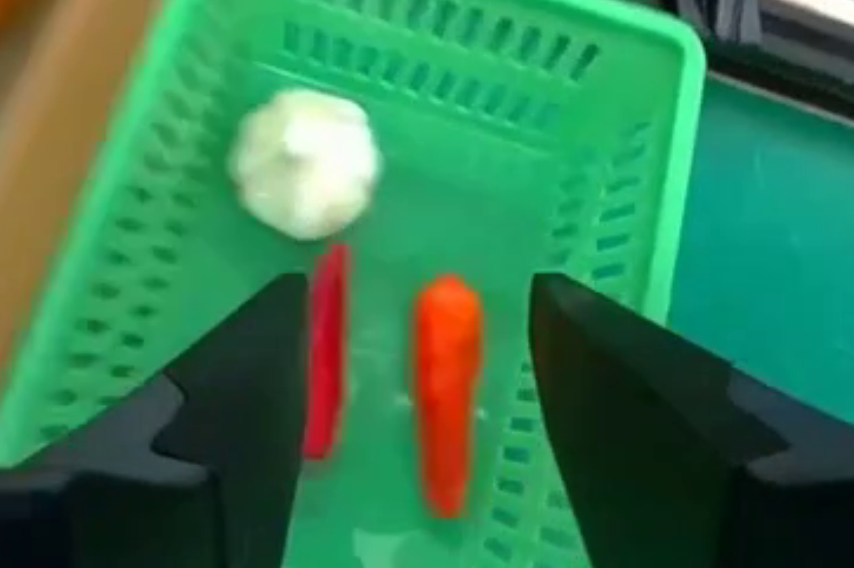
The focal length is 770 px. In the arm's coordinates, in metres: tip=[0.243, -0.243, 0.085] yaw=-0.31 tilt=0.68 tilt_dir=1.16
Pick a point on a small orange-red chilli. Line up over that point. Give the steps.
Small orange-red chilli: at (442, 382)
Spot straight below the gripper: (378, 366)
Gap right in the picture ≈ 0.015 m
Gap up in the picture ≈ -0.004 m
Picture right, in the arm's axes = (cos(yaw), sin(yaw)) = (cos(-0.31), sin(-0.31)) = (0.952, -0.305)
Picture up, in the arm's axes = (-sin(yaw), cos(yaw)) = (0.305, 0.952)
Move = gap right × picture right + gap up × picture up = 0.015 × (0.952, -0.305) + (-0.004) × (0.305, 0.952) = (0.013, -0.008) m
Target = tip + move = (0.243, -0.243) + (0.013, -0.008) = (0.256, -0.251) m
Length of the move = √(0.013² + (-0.008)²) = 0.015 m
Already lined up (within 0.02 m)? 0.015 < 0.02, so yes
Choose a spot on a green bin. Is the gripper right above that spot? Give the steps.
Green bin: at (631, 175)
Spot straight below the gripper: (378, 366)
Gap right in the picture ≈ 0.054 m
Gap up in the picture ≈ 0.040 m
Picture right, in the arm's axes = (cos(yaw), sin(yaw)) = (cos(-0.31), sin(-0.31)) = (0.952, -0.305)
Picture up, in the arm's axes = (-sin(yaw), cos(yaw)) = (0.305, 0.952)
Move = gap right × picture right + gap up × picture up = 0.054 × (0.952, -0.305) + 0.040 × (0.305, 0.952) = (0.064, 0.022) m
Target = tip + move = (0.243, -0.243) + (0.064, 0.022) = (0.307, -0.221) m
Length of the move = √(0.064² + 0.022²) = 0.068 m
Lined up (within 0.02 m)? 0.068 ≥ 0.02, so no
